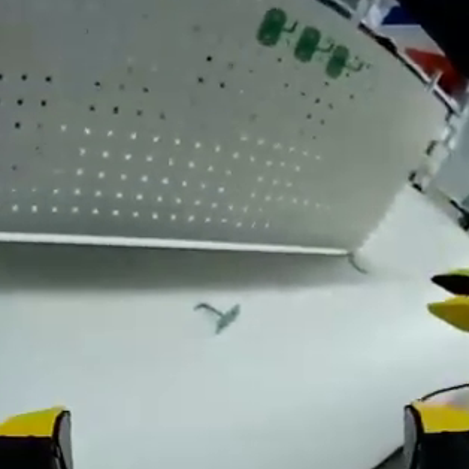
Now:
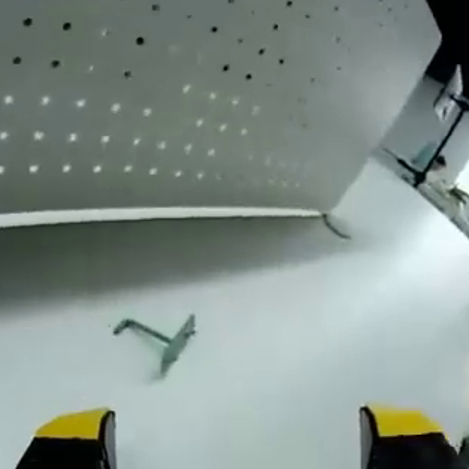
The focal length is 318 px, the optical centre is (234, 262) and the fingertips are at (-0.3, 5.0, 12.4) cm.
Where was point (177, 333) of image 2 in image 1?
[227, 312]
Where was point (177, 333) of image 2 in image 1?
[227, 312]
